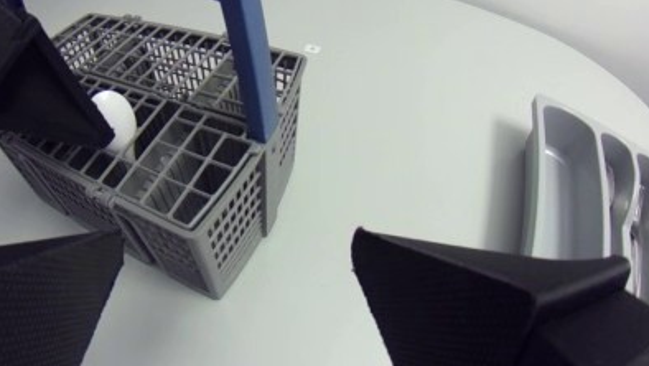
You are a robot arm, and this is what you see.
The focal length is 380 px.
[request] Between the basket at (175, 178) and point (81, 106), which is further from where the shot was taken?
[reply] the basket at (175, 178)
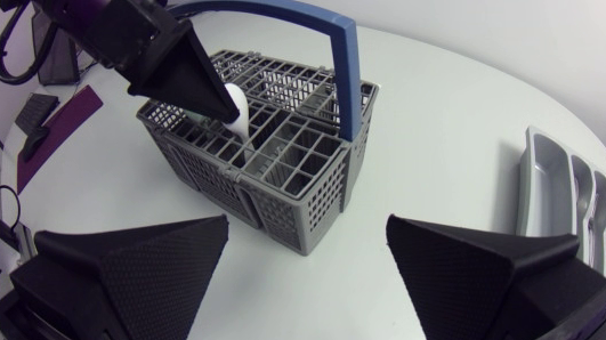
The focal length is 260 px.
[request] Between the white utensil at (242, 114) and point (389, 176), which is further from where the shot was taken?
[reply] point (389, 176)
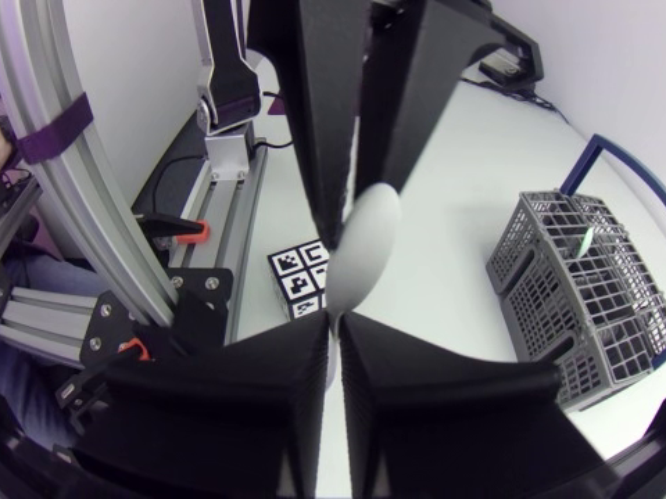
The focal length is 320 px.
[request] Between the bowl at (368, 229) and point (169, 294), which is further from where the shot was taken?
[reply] point (169, 294)
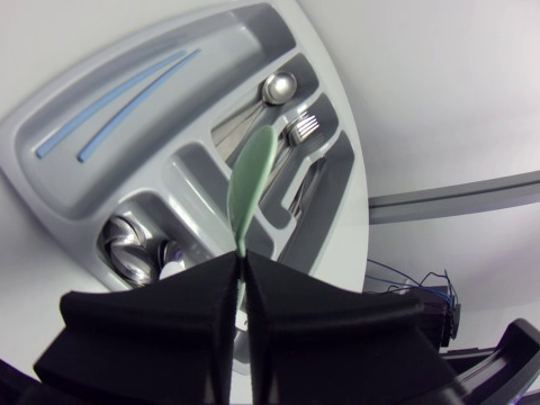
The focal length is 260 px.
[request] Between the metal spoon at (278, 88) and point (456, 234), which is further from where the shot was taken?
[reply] point (456, 234)
